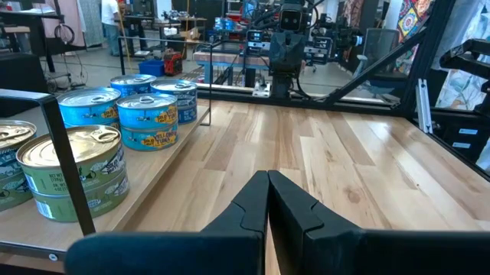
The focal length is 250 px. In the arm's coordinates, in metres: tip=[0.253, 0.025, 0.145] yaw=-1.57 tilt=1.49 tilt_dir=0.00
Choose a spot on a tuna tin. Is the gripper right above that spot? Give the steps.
Tuna tin: at (97, 150)
Where the gripper would land: below the picture
Error right in the picture ≈ -0.150 m
Error up in the picture ≈ 0.115 m
Picture right, in the arm's axes = (cos(yaw), sin(yaw)) = (cos(-1.57), sin(-1.57)) = (0.001, -1.000)
Picture up, in the arm's axes = (-sin(yaw), cos(yaw)) = (1.000, 0.001)
Move = error right × picture right + error up × picture up = -0.150 × (0.001, -1.000) + 0.115 × (1.000, 0.001) = (0.115, 0.150) m
Goal = tip + move = (0.253, 0.025) + (0.115, 0.150) = (0.368, 0.175) m
Length of the move = √(0.115² + 0.150²) = 0.189 m
Lined up (within 0.02 m)? 0.189 ≥ 0.02, so no
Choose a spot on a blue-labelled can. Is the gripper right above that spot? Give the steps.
Blue-labelled can: at (147, 109)
Where the gripper would land: below the picture
Error right in the picture ≈ -0.145 m
Error up in the picture ≈ 0.230 m
Picture right, in the arm's axes = (cos(yaw), sin(yaw)) = (cos(-1.57), sin(-1.57)) = (0.001, -1.000)
Picture up, in the arm's axes = (-sin(yaw), cos(yaw)) = (1.000, 0.001)
Move = error right × picture right + error up × picture up = -0.145 × (0.001, -1.000) + 0.230 × (1.000, 0.001) = (0.230, 0.145) m
Goal = tip + move = (0.253, 0.025) + (0.230, 0.145) = (0.483, 0.170) m
Length of the move = √(0.230² + 0.145²) = 0.272 m
Lined up (within 0.02 m)? 0.272 ≥ 0.02, so no
